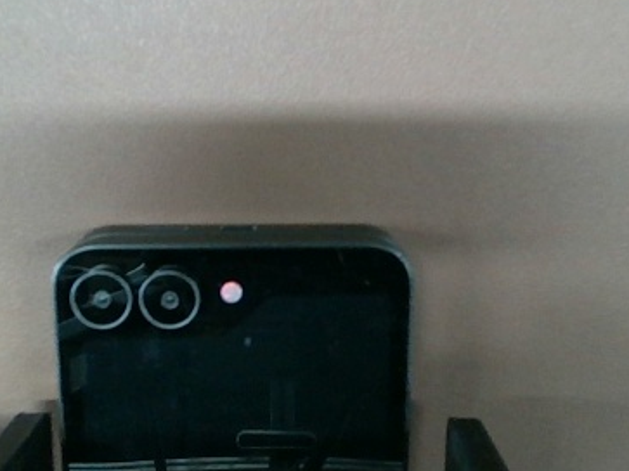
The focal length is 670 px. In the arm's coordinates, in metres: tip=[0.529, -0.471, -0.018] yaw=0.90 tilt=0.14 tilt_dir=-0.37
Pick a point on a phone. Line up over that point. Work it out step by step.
Phone: pixel (231, 361)
Going straight down, the gripper lands at: (250, 432)
Offset right in the image ≈ -0.003 m
Offset up in the image ≈ 0.032 m
Image right, in the arm's axes = (cos(yaw), sin(yaw)) = (cos(0.90), sin(0.90)) = (0.622, 0.783)
Image up, in the arm's axes = (-sin(yaw), cos(yaw)) = (-0.783, 0.622)
Move = offset right × image right + offset up × image up = -0.003 × (0.622, 0.783) + 0.032 × (-0.783, 0.622) = (-0.027, 0.018) m
New position = tip + move = (0.529, -0.471) + (-0.027, 0.018) = (0.502, -0.453) m
Distance to move = √((-0.027)² + 0.018²) = 0.032 m
Lined up to begin with (within 0.02 m)? 0.032 ≥ 0.02, so no
